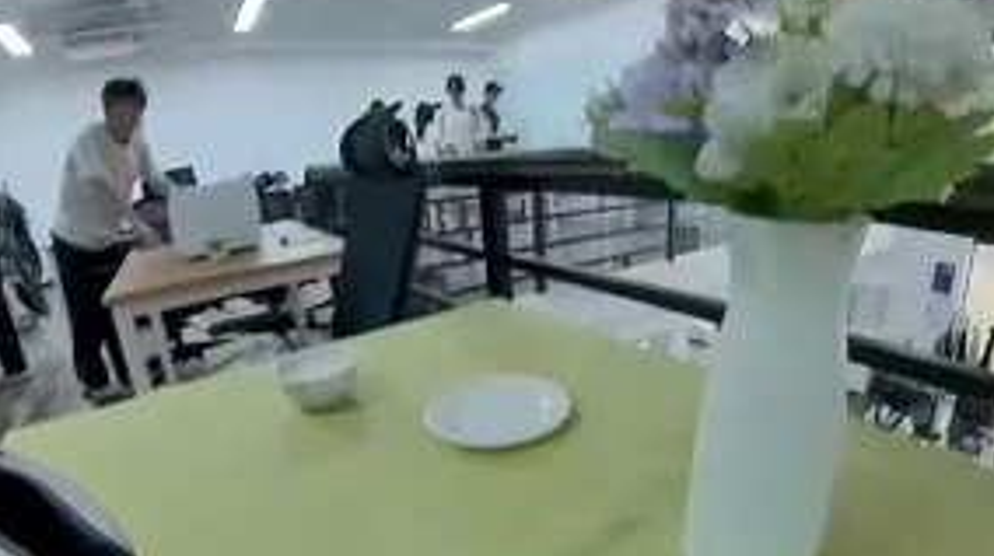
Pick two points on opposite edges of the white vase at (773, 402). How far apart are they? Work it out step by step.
Actual size ≈ 7.7 cm
Edges: (706, 392), (841, 413)
Size in pixels = √((841 - 706)² + (413 - 392)²) = 137 px
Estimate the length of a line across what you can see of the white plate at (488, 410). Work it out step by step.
Actual size ≈ 15.3 cm
Edges: (425, 412), (568, 412)
Size in pixels = 568 - 425 = 143 px
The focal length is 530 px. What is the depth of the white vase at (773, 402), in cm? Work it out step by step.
Depth = focal length · actual size / size in pixels = 530 · 7.7 / 137 = 29.8 cm
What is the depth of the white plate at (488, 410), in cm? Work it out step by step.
Depth = focal length · actual size / size in pixels = 530 · 15.3 / 143 = 56.7 cm
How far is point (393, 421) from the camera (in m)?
0.549
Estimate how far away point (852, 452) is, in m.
0.447
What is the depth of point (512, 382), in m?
0.607
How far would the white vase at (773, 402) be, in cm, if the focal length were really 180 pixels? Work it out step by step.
Depth = focal length · actual size / size in pixels = 180 · 7.7 / 137 = 10.1 cm
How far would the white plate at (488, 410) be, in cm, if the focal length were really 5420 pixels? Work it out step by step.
Depth = focal length · actual size / size in pixels = 5420 · 15.3 / 143 = 579.9 cm
